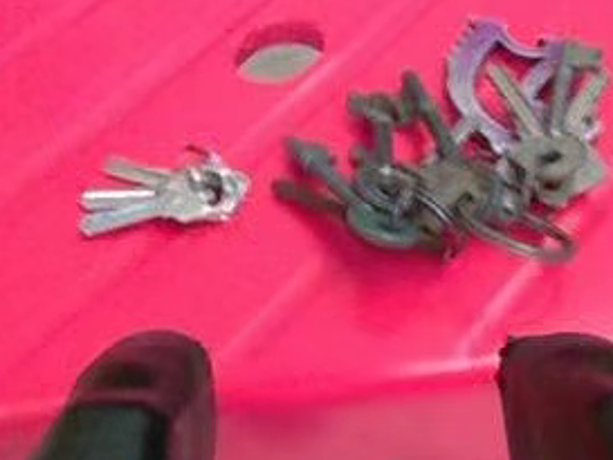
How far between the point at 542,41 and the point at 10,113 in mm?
175

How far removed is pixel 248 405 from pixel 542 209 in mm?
101

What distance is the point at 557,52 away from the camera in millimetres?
292

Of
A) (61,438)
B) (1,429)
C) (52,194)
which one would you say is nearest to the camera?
(61,438)

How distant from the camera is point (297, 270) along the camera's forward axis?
257 mm

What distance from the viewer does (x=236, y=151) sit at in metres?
0.287

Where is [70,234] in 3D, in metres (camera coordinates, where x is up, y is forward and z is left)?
(-0.002, 0.272, 0.069)

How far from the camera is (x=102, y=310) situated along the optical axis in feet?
0.833

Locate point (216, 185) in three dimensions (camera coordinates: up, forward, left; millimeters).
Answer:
(13, 275, 27)

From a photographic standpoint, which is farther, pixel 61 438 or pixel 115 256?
pixel 115 256

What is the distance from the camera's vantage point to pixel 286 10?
32.8 cm

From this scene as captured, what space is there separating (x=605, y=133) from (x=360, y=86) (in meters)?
0.078

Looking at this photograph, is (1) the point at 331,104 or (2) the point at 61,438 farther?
(1) the point at 331,104

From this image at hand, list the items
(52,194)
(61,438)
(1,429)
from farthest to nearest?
(52,194), (1,429), (61,438)

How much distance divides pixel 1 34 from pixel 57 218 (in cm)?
9.4

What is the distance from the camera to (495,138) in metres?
0.275

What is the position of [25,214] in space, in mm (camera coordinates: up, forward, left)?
(4, 279, 85)

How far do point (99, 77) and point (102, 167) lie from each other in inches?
1.66

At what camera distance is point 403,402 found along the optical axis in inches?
9.37

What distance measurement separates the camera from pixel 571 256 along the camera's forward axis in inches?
9.88

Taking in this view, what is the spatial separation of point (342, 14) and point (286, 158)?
0.224ft

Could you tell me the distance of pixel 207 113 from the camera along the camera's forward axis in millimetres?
298
